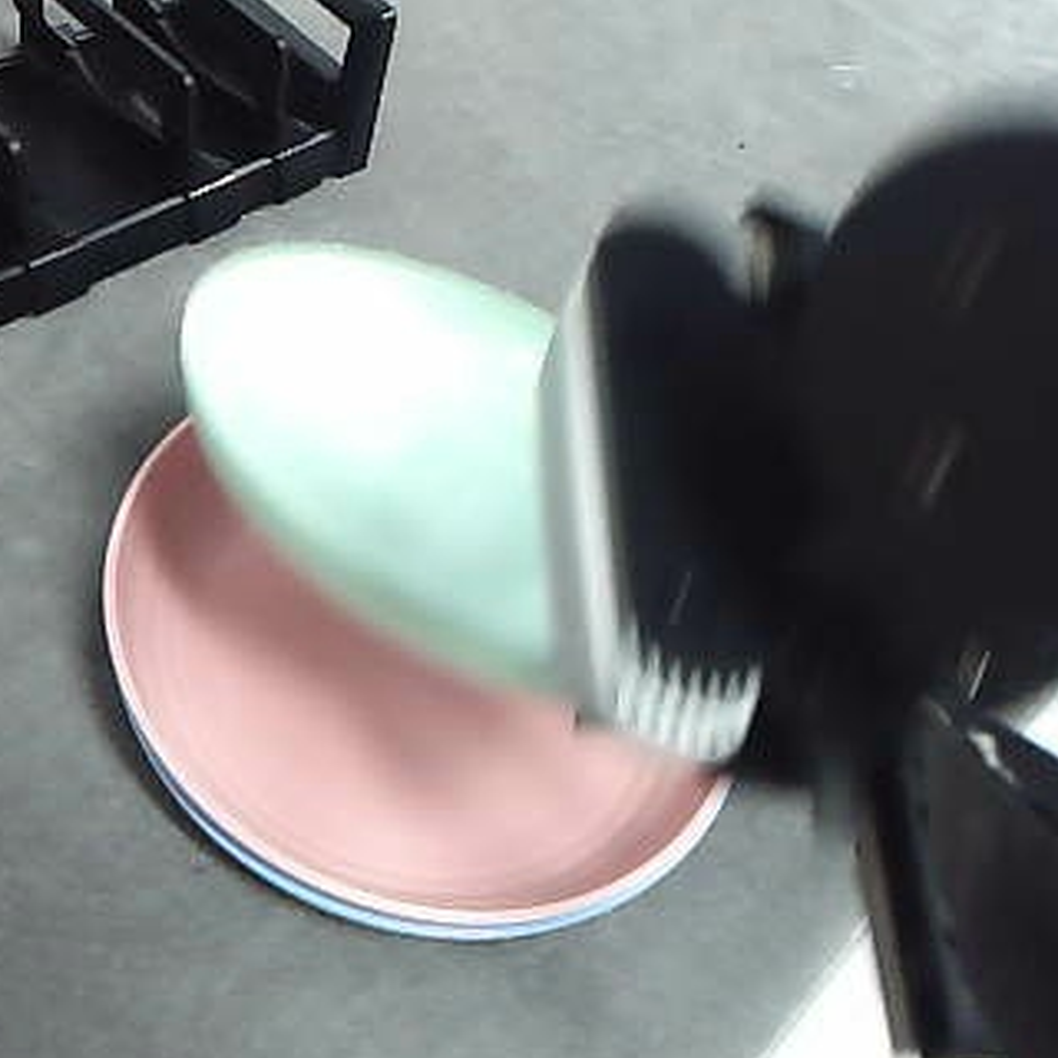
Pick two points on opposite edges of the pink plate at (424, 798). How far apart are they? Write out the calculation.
True size ≈ 17.4 cm
Edges: (108, 568), (616, 901)
Size in pixels = √((616 − 108)² + (901 − 568)²) = 607 px
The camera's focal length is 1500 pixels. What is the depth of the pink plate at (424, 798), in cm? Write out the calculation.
Depth = focal length × true size / size in pixels = 1500 × 17.4 / 607 = 43.0 cm
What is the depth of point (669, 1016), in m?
0.424
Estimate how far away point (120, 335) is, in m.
0.555
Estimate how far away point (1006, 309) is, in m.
0.188
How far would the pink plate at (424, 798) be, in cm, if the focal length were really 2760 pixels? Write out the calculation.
Depth = focal length × true size / size in pixels = 2760 × 17.4 / 607 = 79.1 cm
